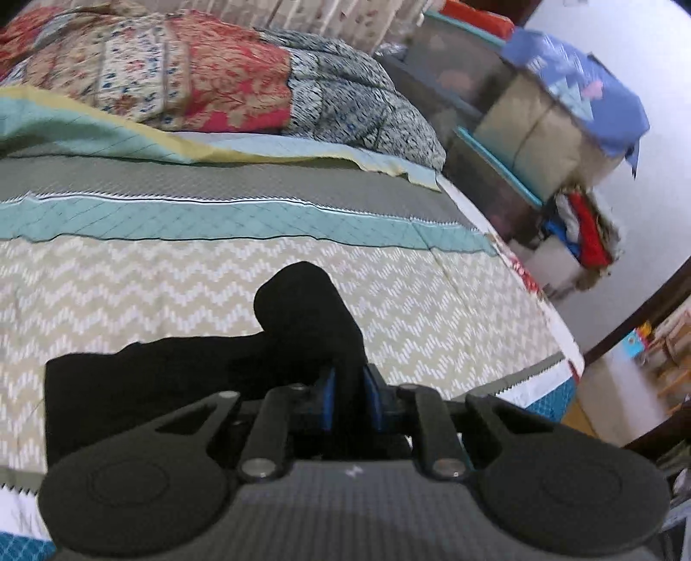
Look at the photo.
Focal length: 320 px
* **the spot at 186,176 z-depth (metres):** 0.41
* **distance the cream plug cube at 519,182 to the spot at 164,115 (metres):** Cream plug cube not visible
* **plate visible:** No
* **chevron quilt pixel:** 410,294
